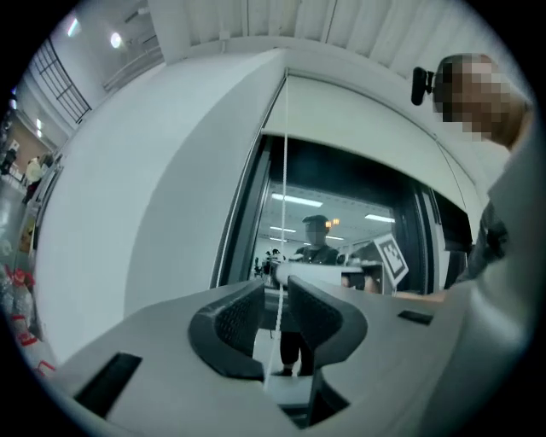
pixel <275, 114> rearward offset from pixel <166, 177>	338 mm
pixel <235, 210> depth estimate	367 mm
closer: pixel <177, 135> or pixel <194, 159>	Pixel <177, 135>
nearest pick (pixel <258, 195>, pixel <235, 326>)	Pixel <235, 326>
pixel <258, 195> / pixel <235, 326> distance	381 mm
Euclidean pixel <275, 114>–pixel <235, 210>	451 mm
